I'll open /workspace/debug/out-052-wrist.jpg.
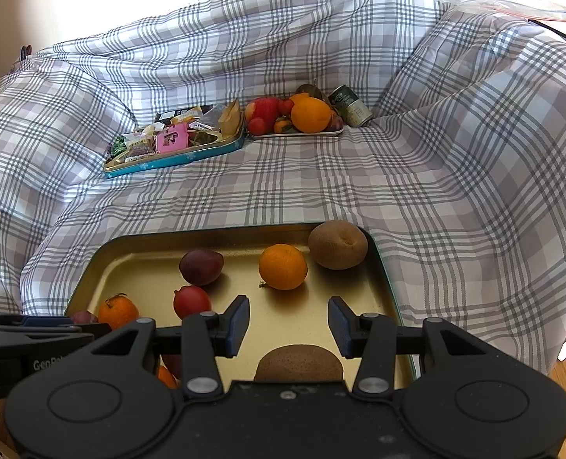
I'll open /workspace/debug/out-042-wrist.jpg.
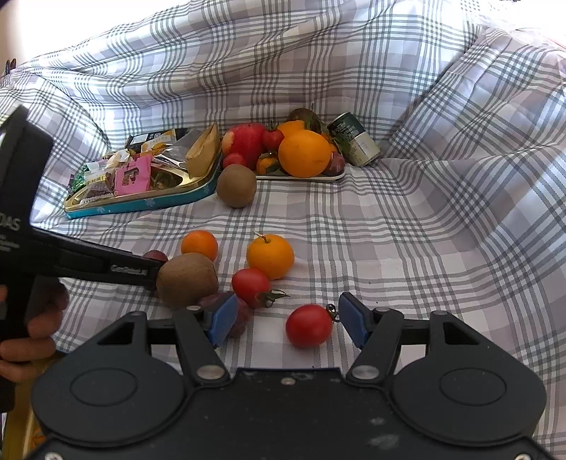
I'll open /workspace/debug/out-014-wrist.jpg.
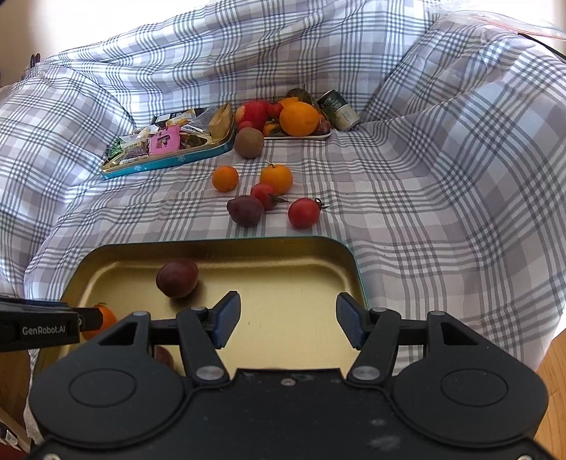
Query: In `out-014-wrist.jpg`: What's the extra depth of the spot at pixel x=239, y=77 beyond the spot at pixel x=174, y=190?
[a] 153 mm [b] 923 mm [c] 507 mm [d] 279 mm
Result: [a] 153 mm
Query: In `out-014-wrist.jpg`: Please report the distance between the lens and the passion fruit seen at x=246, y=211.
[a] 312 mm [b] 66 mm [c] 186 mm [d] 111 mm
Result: [a] 312 mm
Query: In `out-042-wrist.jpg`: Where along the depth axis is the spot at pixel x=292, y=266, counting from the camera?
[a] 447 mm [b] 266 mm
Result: [b] 266 mm
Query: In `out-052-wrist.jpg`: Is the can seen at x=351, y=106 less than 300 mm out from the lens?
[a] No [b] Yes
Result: [a] No
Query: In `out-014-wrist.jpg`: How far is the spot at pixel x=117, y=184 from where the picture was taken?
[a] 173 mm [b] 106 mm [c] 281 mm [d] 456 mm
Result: [d] 456 mm
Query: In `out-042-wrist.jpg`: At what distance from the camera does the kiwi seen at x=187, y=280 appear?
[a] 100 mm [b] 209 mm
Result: [b] 209 mm
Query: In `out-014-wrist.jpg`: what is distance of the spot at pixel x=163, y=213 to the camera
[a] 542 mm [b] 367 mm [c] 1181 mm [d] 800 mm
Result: [b] 367 mm
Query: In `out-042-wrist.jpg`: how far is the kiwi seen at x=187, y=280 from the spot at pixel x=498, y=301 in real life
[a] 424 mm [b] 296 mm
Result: [b] 296 mm
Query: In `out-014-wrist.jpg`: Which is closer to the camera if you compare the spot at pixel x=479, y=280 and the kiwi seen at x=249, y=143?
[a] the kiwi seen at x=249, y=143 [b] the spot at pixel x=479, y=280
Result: [b] the spot at pixel x=479, y=280
